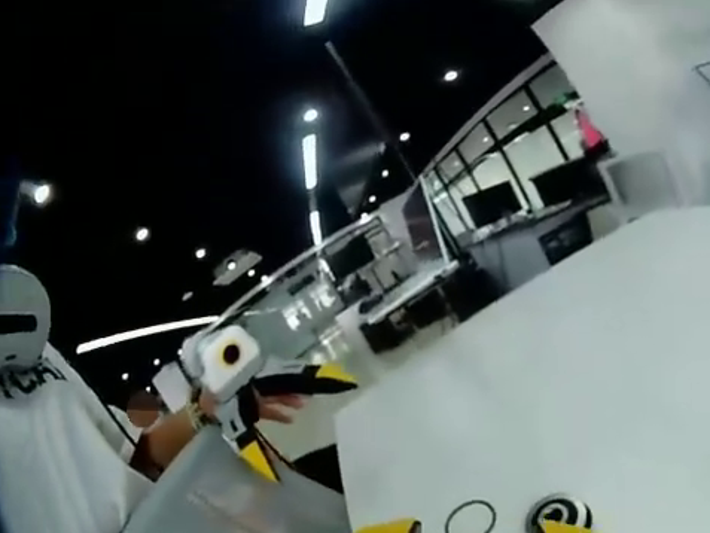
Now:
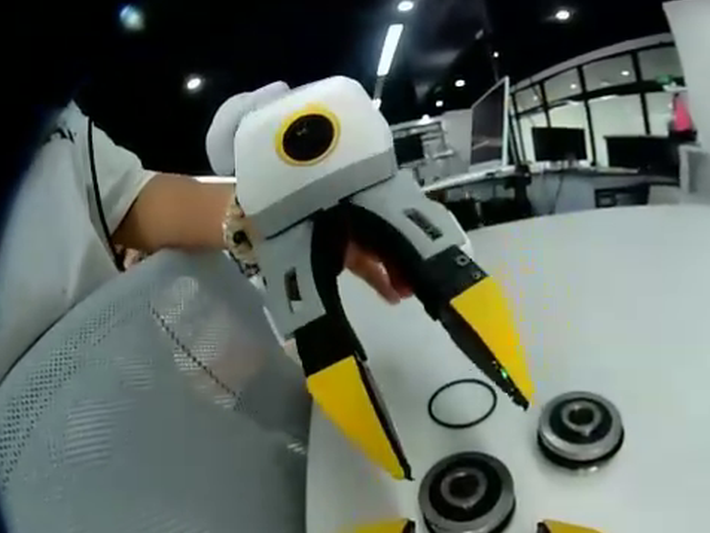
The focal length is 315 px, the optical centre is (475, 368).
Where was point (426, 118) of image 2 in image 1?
[365, 216]
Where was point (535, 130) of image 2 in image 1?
[465, 199]
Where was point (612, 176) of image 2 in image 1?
[550, 217]
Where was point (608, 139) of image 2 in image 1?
[533, 180]
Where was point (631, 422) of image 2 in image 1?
[600, 499]
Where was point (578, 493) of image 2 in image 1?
out of view
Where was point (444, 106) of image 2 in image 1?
[377, 200]
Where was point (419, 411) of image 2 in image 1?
out of view
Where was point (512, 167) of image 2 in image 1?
[455, 261]
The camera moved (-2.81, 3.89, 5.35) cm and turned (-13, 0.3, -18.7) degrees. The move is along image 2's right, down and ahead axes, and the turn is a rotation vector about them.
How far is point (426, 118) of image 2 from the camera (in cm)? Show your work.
Match in image 1: (365, 216)
Lens distortion: too large to triangulate
Estimated depth ≈ 394.8 cm
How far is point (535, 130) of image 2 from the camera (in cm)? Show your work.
Match in image 1: (465, 199)
Lens distortion: too large to triangulate
Estimated depth ≈ 206.2 cm
